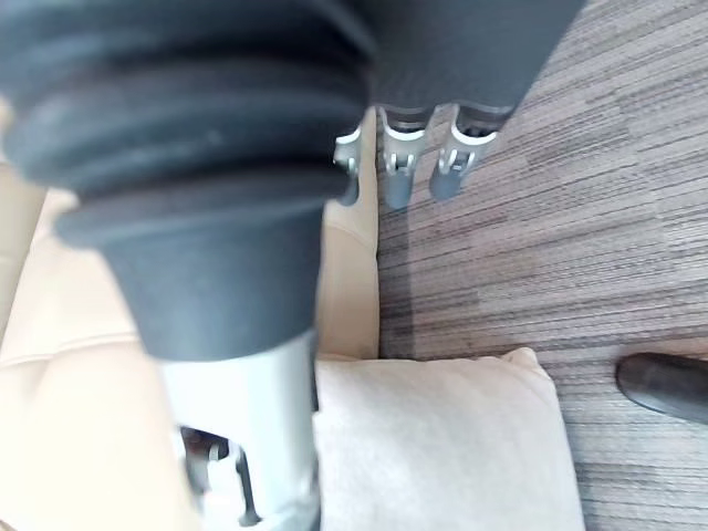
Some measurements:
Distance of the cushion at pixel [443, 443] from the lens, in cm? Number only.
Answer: 25.1
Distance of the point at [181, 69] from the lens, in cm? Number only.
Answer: 3.8
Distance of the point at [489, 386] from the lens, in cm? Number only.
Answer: 32.5
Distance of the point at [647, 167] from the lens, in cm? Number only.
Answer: 44.7
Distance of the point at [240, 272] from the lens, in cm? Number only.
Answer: 5.5
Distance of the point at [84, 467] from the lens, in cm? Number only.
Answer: 29.7
